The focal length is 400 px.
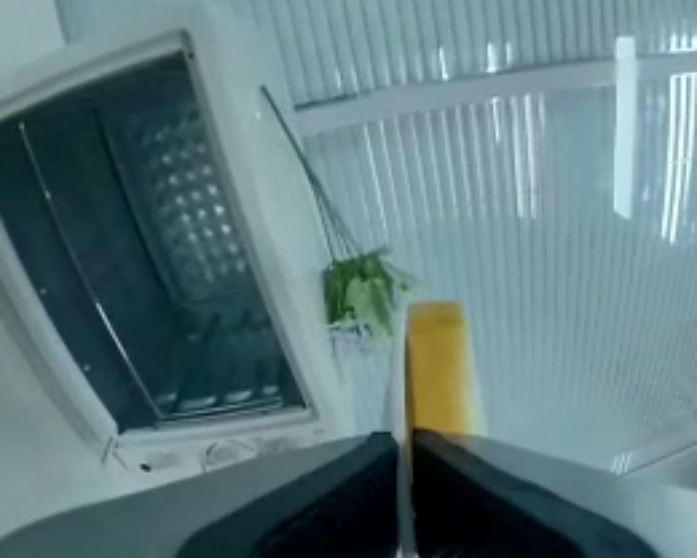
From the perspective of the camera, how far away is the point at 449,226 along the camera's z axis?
0.60 m

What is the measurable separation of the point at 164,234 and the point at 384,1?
42.7 centimetres

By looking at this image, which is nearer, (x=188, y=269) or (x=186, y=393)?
(x=186, y=393)

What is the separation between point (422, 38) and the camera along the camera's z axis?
46.0cm

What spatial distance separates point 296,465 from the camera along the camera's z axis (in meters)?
0.09

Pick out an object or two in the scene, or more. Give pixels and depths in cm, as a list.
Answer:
- plate [411, 519]: 10.6 cm

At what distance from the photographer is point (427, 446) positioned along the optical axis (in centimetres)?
9.6

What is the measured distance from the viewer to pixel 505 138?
52.9 cm

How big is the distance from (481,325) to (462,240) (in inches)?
7.05

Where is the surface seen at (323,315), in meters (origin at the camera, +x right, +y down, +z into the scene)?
(-0.025, 0.036, 0.400)

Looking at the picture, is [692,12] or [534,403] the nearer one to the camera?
[692,12]

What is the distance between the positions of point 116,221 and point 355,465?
0.48 meters

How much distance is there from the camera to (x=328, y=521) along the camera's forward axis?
7.9cm

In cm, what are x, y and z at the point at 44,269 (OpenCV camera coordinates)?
(-28.4, -0.3, 33.5)

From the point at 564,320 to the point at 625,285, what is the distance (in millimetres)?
141

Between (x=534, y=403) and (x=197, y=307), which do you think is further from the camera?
(x=534, y=403)

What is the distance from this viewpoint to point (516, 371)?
75.8cm

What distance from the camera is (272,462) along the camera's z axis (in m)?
0.09
